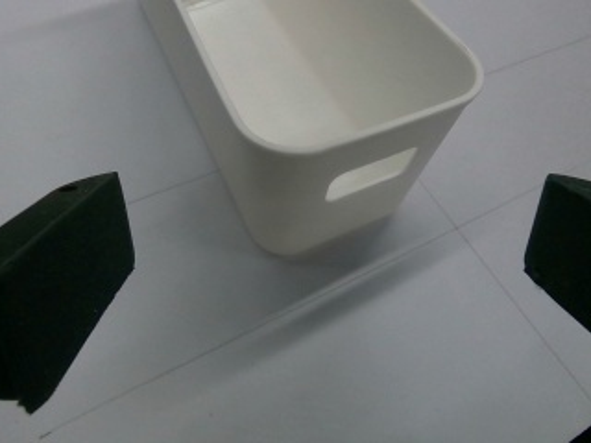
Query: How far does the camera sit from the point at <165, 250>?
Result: Approx. 20.8 cm.
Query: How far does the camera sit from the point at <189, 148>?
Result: Approx. 24.1 cm.
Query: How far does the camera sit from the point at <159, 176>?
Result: Approx. 23.0 cm.
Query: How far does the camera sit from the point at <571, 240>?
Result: Approx. 7.7 cm.
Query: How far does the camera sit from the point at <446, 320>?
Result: Approx. 19.8 cm.
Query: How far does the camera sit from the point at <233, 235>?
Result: Approx. 21.4 cm.
